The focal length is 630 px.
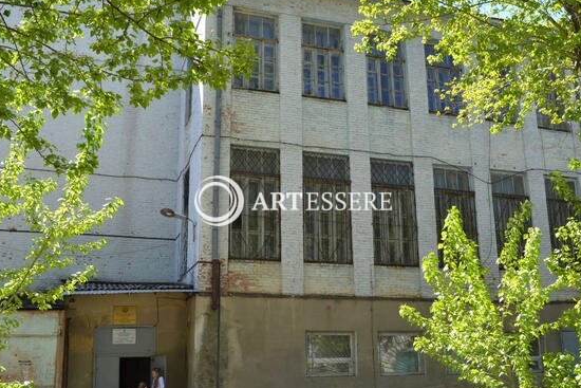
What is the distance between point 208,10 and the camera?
7.24 m

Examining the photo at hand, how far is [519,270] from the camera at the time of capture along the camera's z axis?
696 centimetres

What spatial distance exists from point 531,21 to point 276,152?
7591 millimetres

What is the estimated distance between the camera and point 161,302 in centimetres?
1578

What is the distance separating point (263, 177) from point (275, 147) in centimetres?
82

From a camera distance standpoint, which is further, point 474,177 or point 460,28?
point 474,177

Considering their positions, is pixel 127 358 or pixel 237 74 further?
pixel 127 358

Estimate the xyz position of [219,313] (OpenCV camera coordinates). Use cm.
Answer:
(-160, 268, 1414)

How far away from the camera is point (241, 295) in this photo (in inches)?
569

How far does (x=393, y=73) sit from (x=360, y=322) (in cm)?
698

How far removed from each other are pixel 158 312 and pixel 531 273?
430 inches

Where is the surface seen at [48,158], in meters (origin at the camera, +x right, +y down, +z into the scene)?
(-2.71, -0.40, 7.06)

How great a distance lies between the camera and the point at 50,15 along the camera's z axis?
7527 millimetres

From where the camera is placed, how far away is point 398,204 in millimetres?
16606

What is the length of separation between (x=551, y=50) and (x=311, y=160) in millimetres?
7975

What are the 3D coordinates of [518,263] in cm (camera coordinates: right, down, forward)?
(257, 79, 708)

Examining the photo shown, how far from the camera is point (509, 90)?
32.6 feet

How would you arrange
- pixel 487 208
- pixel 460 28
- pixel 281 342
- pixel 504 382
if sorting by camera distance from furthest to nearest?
pixel 487 208, pixel 281 342, pixel 460 28, pixel 504 382

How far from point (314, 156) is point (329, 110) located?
1324 millimetres

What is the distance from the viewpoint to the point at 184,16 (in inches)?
288

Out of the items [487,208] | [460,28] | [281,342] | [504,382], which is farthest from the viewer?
[487,208]

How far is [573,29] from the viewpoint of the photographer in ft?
28.5
